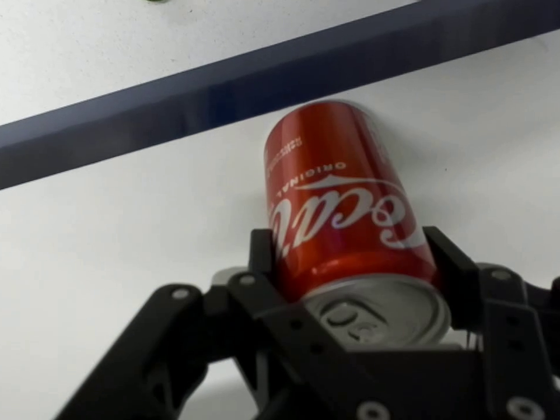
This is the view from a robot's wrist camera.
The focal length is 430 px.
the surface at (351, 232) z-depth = 13.2 cm.
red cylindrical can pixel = (335, 186)
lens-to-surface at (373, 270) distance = 12.4 cm.
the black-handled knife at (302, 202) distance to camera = Can't see any black-handled knife.
